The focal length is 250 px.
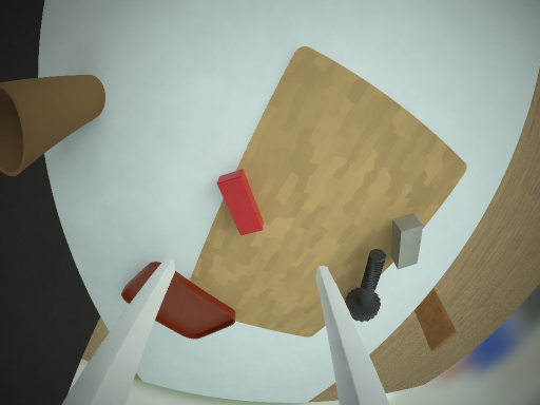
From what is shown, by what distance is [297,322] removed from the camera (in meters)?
0.349

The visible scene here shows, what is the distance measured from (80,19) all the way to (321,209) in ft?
1.012

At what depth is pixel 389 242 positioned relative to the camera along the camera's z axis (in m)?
0.266

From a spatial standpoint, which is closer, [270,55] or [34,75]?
[270,55]

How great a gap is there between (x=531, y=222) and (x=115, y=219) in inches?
111.00

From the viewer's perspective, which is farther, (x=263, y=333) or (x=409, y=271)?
(x=263, y=333)

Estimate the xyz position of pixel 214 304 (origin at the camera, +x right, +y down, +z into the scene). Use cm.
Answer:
(-7.4, 13.7, 30.8)

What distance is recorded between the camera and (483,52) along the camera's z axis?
0.149 meters

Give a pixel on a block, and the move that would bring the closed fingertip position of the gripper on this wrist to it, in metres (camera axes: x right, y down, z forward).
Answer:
(240,201), offset (-0.013, -0.034, 0.098)

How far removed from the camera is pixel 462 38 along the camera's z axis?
147 millimetres

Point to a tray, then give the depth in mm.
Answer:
[185,306], 326 mm

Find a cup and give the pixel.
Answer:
(43, 115)

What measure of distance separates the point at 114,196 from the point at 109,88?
0.118m

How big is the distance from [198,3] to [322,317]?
412 mm

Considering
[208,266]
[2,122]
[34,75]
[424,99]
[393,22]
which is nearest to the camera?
[2,122]

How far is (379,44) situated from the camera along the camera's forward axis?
6.36 inches

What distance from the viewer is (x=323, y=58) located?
17.0cm

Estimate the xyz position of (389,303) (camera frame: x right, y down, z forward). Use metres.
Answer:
(0.188, 0.159, 0.335)

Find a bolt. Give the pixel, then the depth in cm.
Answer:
(369, 282), 25.6 cm

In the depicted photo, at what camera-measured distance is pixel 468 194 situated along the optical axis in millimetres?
234

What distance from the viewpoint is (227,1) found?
14.6 centimetres
